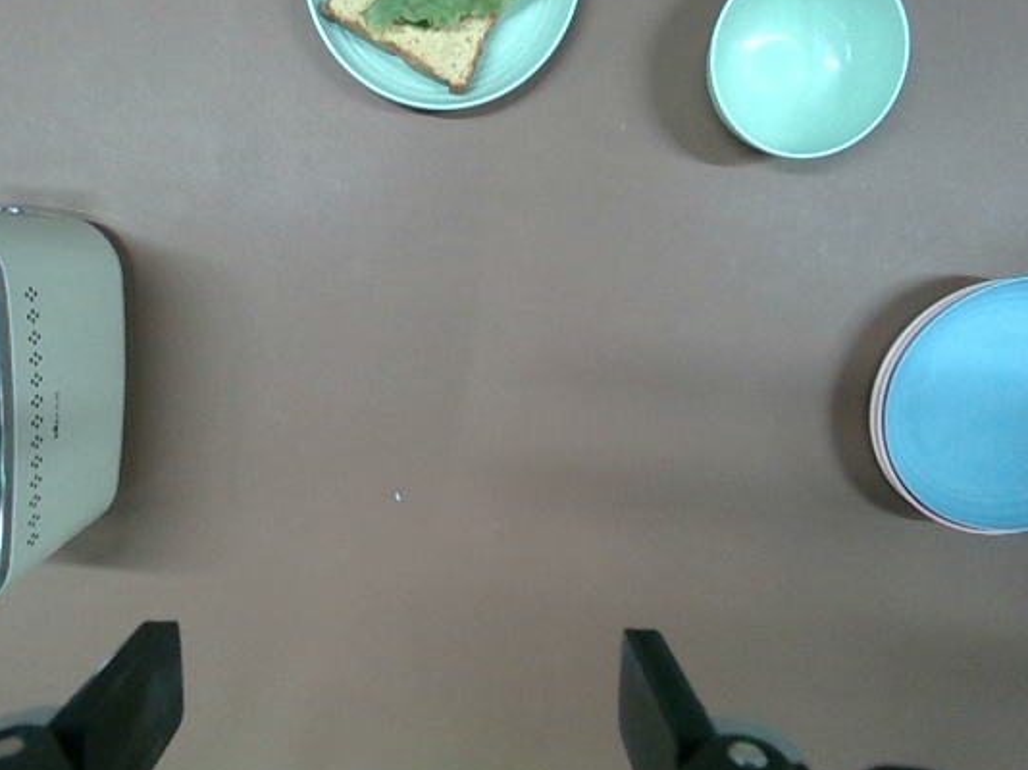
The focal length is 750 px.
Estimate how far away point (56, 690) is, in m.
0.653
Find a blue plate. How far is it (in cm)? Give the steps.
Pixel: (971, 399)
Edge pixels: (969, 293), (969, 528)
Apparent size = 528 - 293 = 235 px
Real size ≈ 18.1 cm
Distance from the camera = focal length × real size / apparent size = 750 × 18.1 / 235 = 57.8 cm
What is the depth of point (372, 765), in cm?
66.3
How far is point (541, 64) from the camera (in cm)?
55.0
